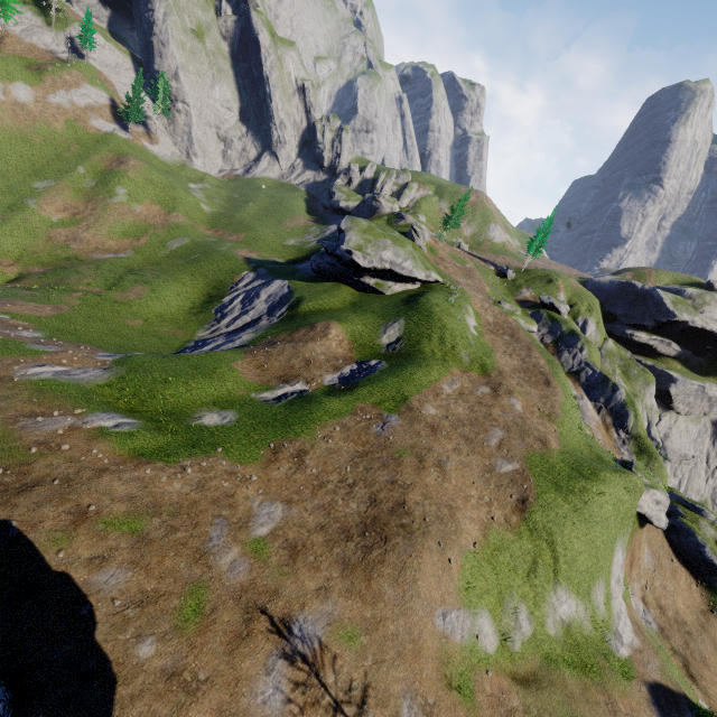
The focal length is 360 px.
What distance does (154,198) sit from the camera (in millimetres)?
57781

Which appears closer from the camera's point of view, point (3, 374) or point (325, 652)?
point (325, 652)

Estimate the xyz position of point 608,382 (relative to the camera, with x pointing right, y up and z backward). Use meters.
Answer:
(28.24, -2.72, -40.44)

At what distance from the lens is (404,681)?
44.1 ft

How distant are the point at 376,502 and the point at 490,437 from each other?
10650 millimetres

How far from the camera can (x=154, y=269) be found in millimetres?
47000

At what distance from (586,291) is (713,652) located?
47.5 metres

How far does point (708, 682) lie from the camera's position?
73.9ft

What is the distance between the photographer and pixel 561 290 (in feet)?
185

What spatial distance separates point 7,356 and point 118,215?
39.3 metres

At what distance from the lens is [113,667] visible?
1039 centimetres

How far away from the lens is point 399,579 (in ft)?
51.7

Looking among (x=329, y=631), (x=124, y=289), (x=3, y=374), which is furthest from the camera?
(x=124, y=289)

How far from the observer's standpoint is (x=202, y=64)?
240 feet

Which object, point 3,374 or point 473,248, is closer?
point 3,374

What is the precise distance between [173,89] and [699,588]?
104m

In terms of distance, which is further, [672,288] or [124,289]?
[672,288]

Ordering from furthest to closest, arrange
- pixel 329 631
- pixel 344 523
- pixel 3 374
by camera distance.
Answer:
pixel 3 374
pixel 344 523
pixel 329 631

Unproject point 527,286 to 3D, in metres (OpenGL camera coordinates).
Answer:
(26.54, 11.38, -56.44)

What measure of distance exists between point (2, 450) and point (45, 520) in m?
4.84

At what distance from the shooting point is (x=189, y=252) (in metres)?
51.3

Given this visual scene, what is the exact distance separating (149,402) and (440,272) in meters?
37.0

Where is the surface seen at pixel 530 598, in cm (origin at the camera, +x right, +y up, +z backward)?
(911, -1273, -1898)
